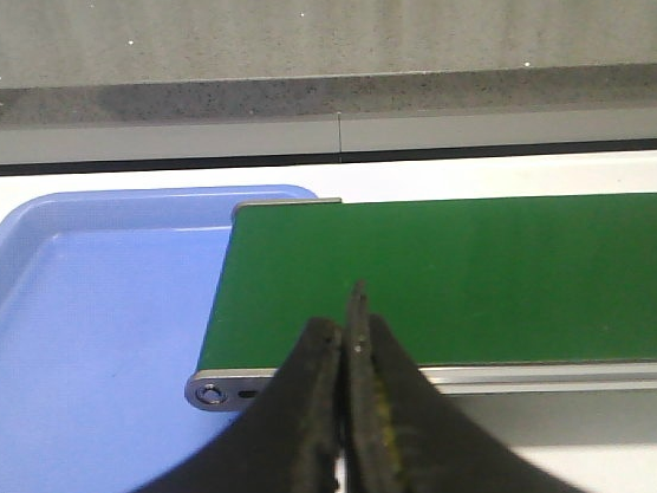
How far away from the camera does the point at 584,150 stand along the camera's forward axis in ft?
1.908

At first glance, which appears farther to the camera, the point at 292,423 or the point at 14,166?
the point at 14,166

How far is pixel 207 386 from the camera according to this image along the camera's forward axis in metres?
0.305

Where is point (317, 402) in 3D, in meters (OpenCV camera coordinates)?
(-0.002, 0.023, 0.086)

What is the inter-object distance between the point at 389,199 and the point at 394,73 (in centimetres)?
11.7

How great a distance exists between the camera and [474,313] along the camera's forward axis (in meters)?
0.327

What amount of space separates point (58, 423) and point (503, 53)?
0.484 metres

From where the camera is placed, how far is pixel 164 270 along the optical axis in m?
0.474

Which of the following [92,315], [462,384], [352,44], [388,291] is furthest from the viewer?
[352,44]

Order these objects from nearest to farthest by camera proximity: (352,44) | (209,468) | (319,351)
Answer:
1. (209,468)
2. (319,351)
3. (352,44)

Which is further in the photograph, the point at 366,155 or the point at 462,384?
the point at 366,155

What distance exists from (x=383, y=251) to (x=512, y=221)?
0.302ft

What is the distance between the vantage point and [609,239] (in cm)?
37.0

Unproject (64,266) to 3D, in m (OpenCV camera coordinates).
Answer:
(-0.217, 0.016, 0.487)

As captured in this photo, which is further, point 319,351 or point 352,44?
point 352,44

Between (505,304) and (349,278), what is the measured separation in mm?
93

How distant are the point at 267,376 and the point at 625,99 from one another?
1.446 feet

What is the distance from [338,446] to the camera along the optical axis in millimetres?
94

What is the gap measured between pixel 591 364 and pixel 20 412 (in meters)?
0.338

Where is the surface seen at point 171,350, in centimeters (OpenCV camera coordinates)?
(-10.8, 7.1, 40.7)

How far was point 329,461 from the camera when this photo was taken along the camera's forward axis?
0.082 metres

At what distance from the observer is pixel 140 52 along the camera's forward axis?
58.9cm

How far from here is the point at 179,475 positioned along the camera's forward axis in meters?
0.067
